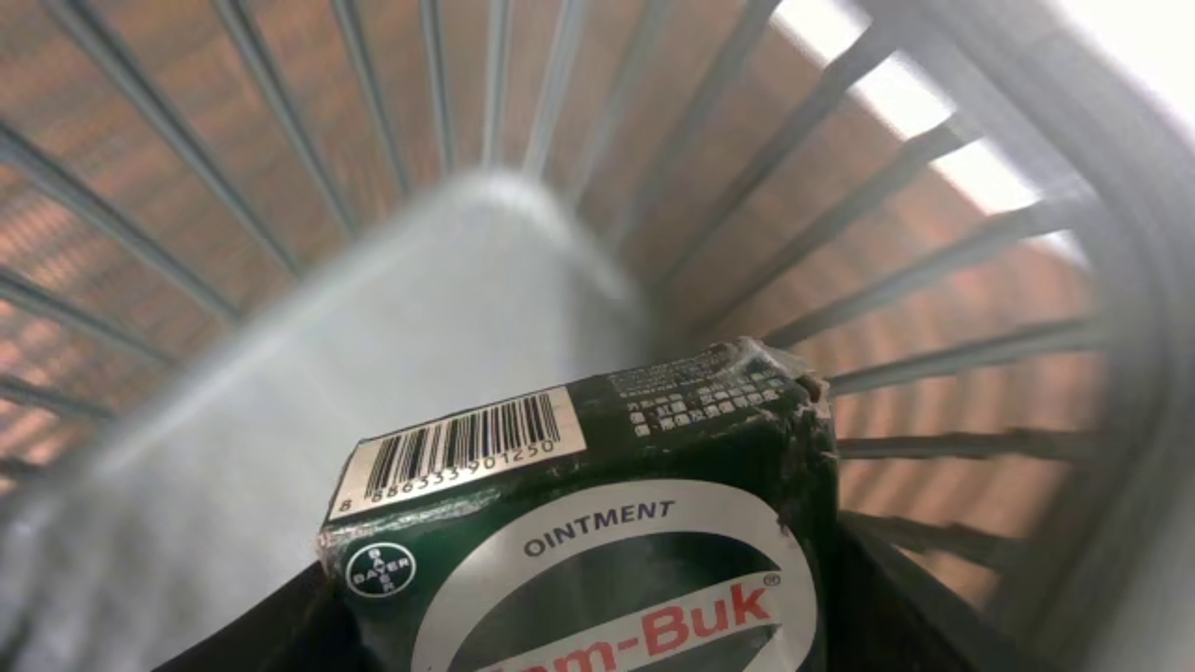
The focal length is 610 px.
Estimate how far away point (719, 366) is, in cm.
8.6
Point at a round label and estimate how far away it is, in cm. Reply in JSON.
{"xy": [379, 572], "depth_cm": 7.1}
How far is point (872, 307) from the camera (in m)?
0.24
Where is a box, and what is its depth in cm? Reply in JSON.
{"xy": [579, 529], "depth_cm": 7.2}
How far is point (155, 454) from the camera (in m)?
0.30
